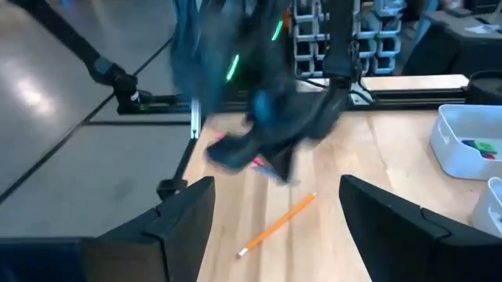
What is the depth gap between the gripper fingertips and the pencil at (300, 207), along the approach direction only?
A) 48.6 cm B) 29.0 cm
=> B
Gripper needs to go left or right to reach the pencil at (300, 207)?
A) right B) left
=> A
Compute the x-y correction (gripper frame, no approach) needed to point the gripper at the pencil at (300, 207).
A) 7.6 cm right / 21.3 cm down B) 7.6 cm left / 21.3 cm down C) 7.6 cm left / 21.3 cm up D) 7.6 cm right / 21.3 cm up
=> A
